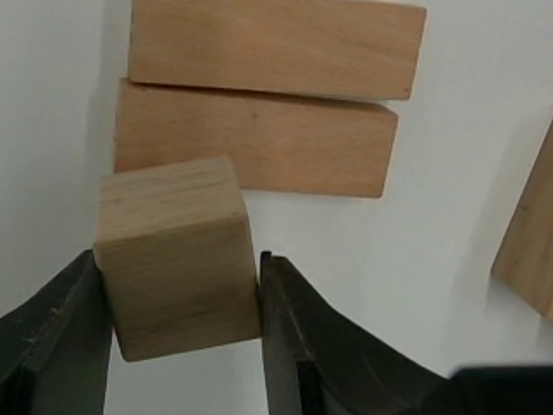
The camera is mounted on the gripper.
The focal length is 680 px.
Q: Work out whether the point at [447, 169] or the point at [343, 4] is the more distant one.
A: the point at [447, 169]
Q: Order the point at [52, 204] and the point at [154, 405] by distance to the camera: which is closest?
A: the point at [52, 204]
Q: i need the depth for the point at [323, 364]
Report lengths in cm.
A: 8.7 centimeters
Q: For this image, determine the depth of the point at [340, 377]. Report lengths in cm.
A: 8.2 centimeters
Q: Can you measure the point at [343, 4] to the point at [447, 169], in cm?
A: 6.6 centimeters
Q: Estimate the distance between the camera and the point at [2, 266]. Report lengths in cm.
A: 18.5 centimeters
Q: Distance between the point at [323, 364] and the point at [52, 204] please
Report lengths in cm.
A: 11.9 centimeters
